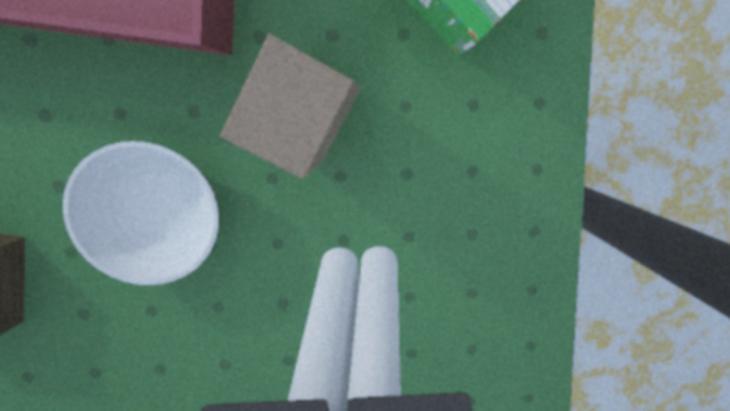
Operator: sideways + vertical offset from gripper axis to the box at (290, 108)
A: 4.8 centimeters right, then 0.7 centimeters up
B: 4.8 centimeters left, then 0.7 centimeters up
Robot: B
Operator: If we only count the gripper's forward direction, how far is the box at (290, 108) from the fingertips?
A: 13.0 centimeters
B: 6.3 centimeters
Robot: A
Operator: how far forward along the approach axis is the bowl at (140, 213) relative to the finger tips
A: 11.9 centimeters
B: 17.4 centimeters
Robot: B
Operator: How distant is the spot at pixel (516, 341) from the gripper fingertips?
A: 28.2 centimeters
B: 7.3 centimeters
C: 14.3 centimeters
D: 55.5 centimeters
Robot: A
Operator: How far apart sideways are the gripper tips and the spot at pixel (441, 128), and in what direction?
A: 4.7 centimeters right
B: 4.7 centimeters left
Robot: A
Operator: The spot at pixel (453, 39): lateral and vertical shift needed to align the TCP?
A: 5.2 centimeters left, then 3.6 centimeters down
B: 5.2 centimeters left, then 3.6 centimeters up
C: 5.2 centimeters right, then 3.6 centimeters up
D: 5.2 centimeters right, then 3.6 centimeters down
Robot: C
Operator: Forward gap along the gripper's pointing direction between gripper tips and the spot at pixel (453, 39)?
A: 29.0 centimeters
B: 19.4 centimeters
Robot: B
